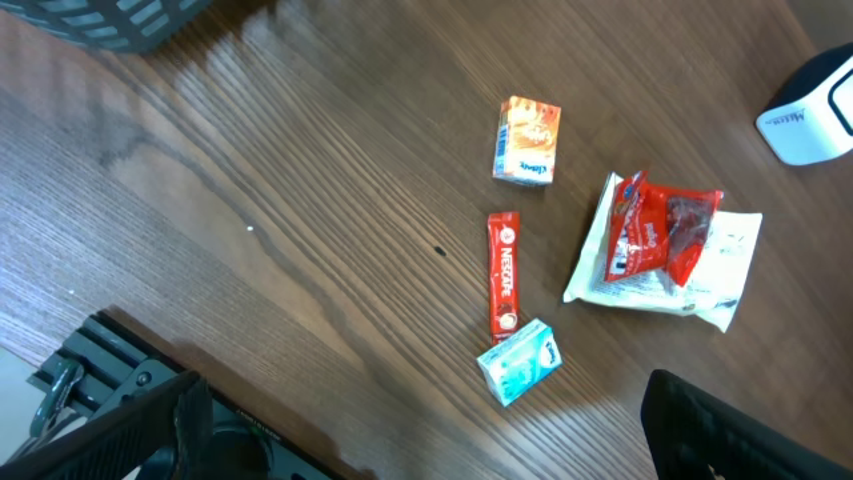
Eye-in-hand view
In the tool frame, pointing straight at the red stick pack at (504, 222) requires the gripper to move down.
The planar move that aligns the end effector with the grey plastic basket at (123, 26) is 0.190 meters to the left and 0.075 meters up.
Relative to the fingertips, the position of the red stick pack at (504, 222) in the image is higher.
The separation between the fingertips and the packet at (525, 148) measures 0.337 meters.
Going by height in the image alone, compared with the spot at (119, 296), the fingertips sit lower.
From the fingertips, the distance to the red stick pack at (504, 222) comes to 0.331 meters.
